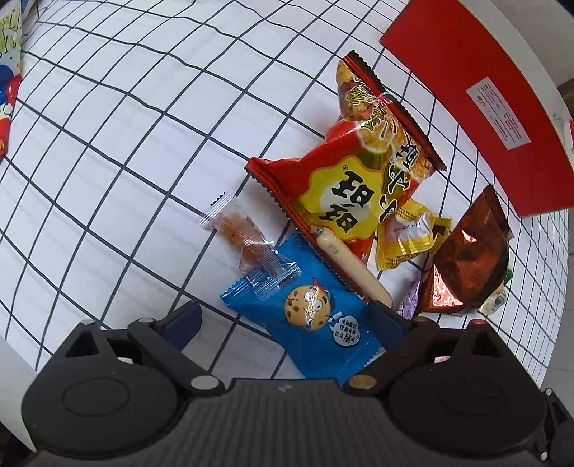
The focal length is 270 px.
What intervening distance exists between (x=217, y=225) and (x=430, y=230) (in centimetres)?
13.5

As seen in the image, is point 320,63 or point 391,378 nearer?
point 391,378

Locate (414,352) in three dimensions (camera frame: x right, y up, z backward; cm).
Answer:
(4.1, -3.5, -7.1)

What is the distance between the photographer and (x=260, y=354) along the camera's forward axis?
0.525 ft

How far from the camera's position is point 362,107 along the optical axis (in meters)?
0.122

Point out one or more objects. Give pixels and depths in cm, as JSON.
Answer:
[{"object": "blue cookie packet", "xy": [309, 323], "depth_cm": 14.3}, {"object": "red-and-yellow bag", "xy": [334, 201], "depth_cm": 14.4}, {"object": "checked tablecloth", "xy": [118, 151], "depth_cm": 15.0}]

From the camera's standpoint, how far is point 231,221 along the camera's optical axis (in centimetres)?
15.6

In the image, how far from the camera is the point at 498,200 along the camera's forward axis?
0.139m

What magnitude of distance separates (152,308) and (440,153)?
274 millimetres

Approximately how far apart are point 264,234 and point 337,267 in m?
0.050

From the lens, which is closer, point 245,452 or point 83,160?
point 245,452

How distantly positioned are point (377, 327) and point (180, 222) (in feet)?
0.421

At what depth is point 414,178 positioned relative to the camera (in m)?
0.146

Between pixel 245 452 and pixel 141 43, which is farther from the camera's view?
pixel 141 43

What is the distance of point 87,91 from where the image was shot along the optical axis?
0.480 ft

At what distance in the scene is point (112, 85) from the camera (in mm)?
152

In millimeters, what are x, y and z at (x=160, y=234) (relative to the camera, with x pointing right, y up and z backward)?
(-76, 3, -154)

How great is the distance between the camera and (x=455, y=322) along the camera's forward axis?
0.201 meters
